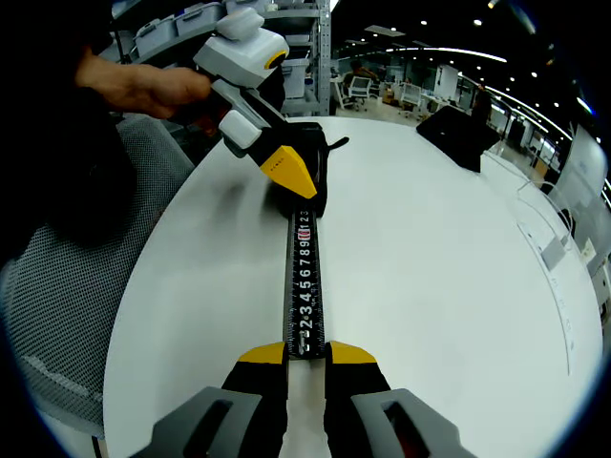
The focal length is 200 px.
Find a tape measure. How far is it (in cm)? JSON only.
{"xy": [304, 323], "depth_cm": 11.8}
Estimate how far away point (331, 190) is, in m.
0.245
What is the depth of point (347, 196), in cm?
23.7
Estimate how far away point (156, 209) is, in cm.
24.0
